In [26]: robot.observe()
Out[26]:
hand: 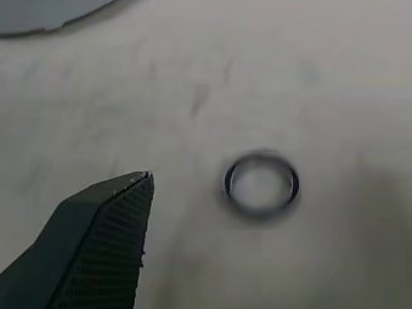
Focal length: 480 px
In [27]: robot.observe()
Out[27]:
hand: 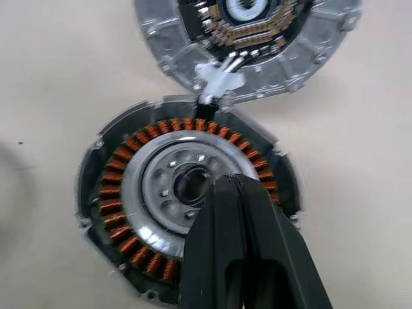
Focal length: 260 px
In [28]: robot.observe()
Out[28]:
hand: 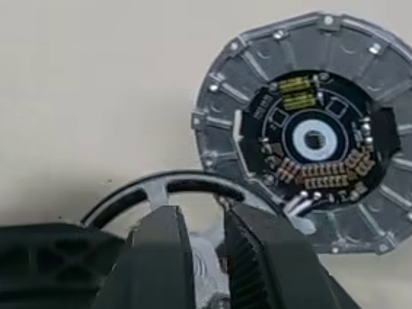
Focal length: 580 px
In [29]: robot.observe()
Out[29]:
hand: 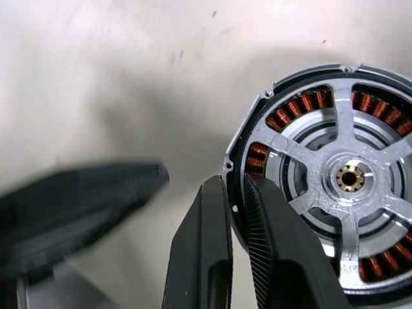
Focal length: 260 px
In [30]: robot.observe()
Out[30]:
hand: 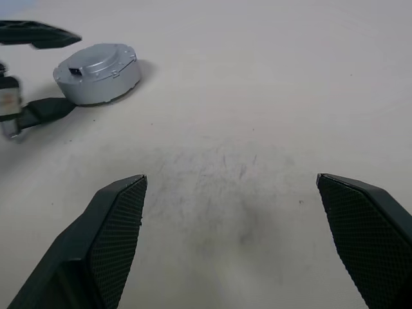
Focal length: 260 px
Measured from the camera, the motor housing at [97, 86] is 252 mm away.
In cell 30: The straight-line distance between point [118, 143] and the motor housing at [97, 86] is 70 mm.
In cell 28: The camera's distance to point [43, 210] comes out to 281 mm.
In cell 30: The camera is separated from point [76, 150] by 229 mm.
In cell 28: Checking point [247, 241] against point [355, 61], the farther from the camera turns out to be point [355, 61].
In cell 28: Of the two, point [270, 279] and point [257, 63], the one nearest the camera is point [270, 279].
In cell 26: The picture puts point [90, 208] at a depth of 78 mm.
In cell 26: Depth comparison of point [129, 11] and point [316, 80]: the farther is point [129, 11].
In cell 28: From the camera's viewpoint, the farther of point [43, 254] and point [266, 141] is point [266, 141].
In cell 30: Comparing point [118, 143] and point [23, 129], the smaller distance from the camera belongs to point [118, 143].
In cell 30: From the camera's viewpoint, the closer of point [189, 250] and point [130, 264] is point [130, 264].
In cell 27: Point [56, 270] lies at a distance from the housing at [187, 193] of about 62 mm.
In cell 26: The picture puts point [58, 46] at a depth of 154 mm.
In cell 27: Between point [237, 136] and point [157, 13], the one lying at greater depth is point [237, 136].
